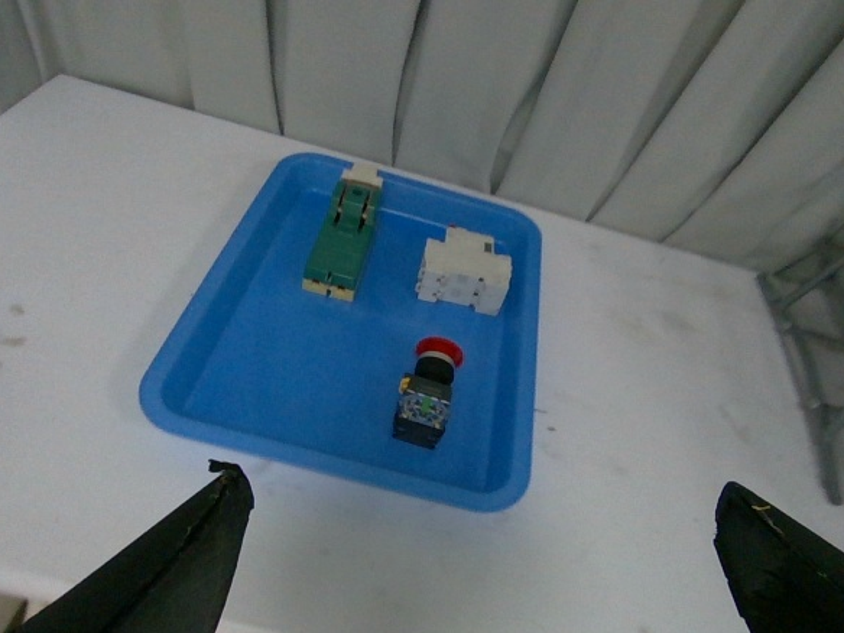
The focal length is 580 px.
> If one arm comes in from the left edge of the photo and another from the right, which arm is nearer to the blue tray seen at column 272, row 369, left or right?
left
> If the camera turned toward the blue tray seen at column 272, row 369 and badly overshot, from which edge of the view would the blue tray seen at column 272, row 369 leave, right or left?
right
